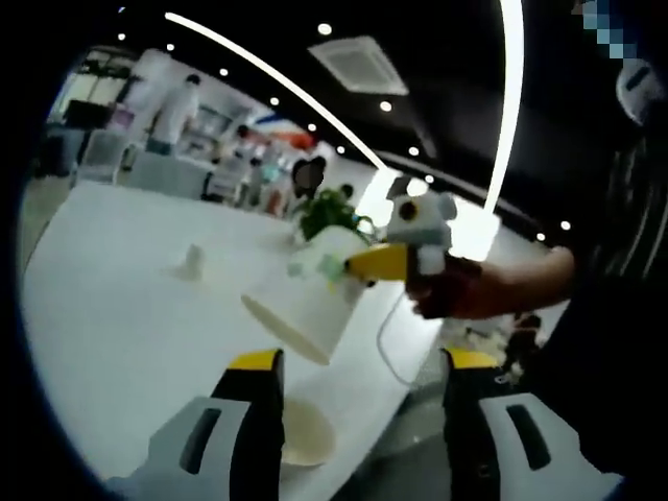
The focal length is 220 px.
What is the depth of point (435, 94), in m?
2.210
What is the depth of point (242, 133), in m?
3.968
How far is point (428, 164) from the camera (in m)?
4.596
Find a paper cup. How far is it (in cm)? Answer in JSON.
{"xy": [305, 303], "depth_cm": 11.9}
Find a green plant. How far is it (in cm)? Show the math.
Position in the image: (328, 209)
Opposite edges: (302, 214), (368, 217)
Size in the image = √((368 - 302)² + (217 - 214)²) = 66 px
Actual size ≈ 27.7 cm
Distance = focal length · actual size / size in the image = 220 · 27.7 / 66 = 92.3 cm
